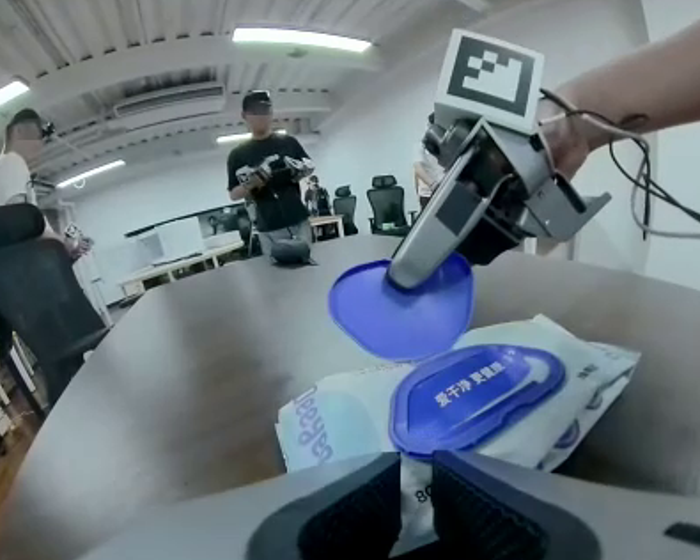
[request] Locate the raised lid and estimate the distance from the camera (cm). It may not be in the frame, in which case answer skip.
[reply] (401, 307), 16.8 cm
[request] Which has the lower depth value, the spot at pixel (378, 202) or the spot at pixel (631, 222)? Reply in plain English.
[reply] The nearer to the camera, of the spot at pixel (378, 202) and the spot at pixel (631, 222), is the spot at pixel (631, 222).
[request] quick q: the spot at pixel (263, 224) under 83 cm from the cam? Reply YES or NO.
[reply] NO.
